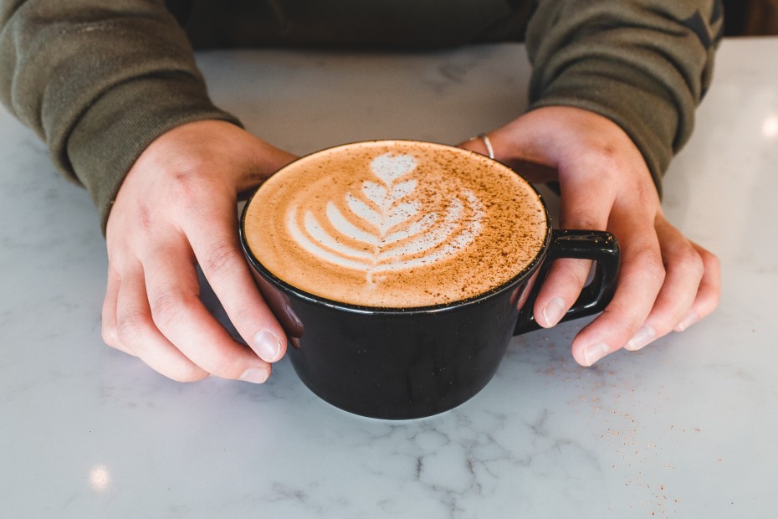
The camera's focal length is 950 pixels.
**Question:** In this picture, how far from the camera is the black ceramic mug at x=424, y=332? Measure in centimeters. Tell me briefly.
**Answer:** Along the camera's viewing axis, the black ceramic mug at x=424, y=332 is 33.1 centimeters out.

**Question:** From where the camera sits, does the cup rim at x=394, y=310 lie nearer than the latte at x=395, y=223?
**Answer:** Yes.

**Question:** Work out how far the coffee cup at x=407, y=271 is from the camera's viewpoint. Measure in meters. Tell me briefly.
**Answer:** The coffee cup at x=407, y=271 is at a depth of 0.351 meters.

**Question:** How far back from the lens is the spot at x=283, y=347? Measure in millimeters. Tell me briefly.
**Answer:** The distance from the camera to the spot at x=283, y=347 is 370 millimeters.

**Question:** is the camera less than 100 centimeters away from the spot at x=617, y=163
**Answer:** Yes.

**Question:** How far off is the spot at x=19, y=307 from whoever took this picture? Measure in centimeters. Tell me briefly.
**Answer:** The distance from the camera to the spot at x=19, y=307 is 44.1 centimeters.

